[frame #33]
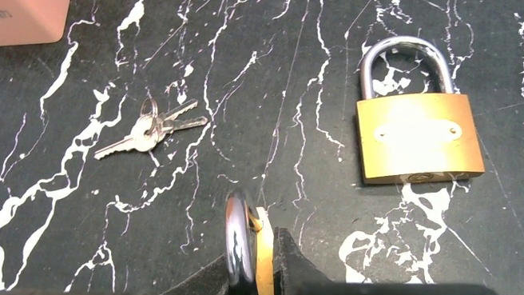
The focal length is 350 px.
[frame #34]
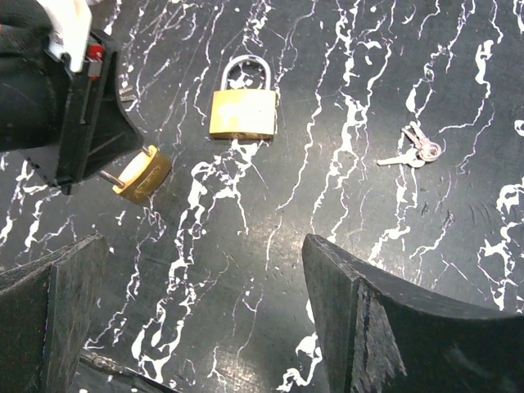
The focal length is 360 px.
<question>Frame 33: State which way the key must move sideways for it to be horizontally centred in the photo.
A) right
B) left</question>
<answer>A</answer>
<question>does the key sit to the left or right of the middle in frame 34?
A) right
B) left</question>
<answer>A</answer>
